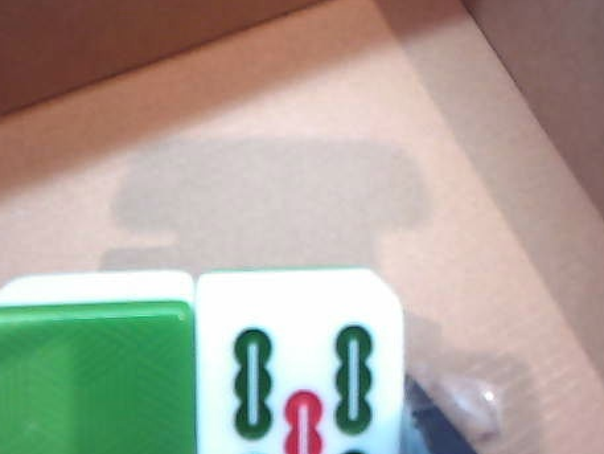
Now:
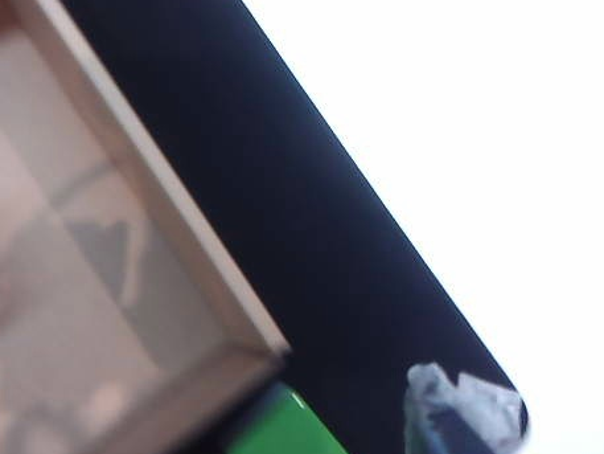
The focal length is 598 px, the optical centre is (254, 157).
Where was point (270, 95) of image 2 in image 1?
out of view
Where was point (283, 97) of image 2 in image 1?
out of view
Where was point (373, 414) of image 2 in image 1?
out of view
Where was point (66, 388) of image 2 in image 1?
out of view
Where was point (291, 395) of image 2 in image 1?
out of view
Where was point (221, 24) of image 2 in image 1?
out of view
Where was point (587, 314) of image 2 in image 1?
out of view
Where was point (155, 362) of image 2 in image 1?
out of view
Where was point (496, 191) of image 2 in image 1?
out of view
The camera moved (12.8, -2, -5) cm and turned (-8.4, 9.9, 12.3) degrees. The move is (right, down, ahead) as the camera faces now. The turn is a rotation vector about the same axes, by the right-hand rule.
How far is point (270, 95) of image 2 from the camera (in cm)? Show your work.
In image 1: out of view, so can't triangulate
Estimated depth ≈ 26.5 cm
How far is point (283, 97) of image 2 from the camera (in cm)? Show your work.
In image 1: out of view, so can't triangulate
Estimated depth ≈ 26.6 cm
